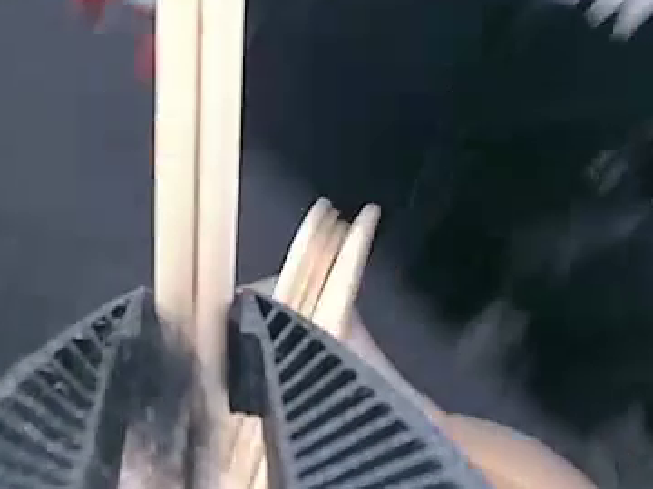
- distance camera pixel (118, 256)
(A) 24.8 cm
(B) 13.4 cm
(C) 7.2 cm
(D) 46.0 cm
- D
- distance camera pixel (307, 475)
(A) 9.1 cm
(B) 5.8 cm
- A
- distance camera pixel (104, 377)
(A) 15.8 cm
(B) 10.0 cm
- B
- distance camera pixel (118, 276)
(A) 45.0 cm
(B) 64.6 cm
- A
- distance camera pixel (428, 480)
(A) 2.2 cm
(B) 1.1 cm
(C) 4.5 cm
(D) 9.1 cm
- D
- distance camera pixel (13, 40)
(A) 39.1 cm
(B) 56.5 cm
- B
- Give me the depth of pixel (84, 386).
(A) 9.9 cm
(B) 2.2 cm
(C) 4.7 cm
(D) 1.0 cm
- A
